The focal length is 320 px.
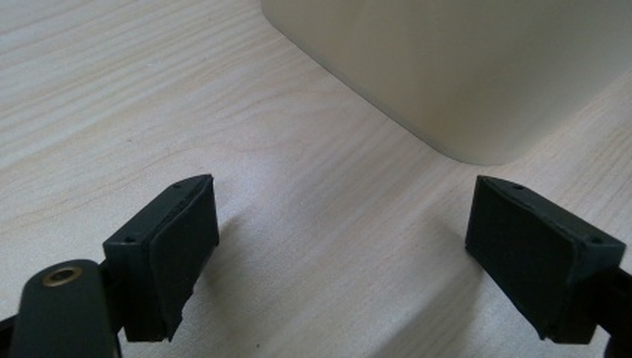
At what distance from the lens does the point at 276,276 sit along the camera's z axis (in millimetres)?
132

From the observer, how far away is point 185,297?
3.15 inches

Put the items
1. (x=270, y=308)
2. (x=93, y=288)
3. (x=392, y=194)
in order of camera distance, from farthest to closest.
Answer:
(x=392, y=194) > (x=270, y=308) > (x=93, y=288)

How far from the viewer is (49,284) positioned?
58 mm

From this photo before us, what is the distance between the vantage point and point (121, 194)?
144mm

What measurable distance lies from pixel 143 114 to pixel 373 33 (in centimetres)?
12.0

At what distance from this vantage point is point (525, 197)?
8.8 cm

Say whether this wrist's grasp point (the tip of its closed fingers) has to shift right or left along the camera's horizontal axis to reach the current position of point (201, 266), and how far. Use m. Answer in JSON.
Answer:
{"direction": "left", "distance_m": 0.041}

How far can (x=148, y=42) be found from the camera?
19.0 cm

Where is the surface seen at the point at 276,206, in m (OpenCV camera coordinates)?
(-0.018, 0.012, 0.146)

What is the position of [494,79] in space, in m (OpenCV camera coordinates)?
(0.067, -0.038, 0.121)

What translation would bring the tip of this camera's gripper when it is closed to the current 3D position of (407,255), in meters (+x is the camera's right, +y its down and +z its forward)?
(0.030, 0.025, 0.025)

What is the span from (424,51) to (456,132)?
0.136 ft

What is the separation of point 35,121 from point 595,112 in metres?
0.300

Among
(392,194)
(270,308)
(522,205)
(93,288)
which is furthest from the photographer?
(392,194)

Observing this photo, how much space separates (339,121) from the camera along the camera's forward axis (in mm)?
169

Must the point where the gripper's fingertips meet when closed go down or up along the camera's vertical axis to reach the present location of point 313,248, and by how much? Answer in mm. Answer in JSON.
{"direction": "down", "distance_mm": 22}

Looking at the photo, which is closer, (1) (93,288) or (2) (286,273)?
(1) (93,288)

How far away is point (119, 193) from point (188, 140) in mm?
39

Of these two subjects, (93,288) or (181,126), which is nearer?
(93,288)

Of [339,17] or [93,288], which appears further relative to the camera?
[339,17]

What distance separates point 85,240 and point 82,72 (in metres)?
0.100

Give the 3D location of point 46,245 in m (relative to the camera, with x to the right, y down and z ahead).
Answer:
(-0.111, 0.027, 0.132)

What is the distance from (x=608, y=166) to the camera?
166 millimetres

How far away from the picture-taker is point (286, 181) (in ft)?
0.499

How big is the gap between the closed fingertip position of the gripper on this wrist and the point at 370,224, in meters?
0.036

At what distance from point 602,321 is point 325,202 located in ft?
0.327
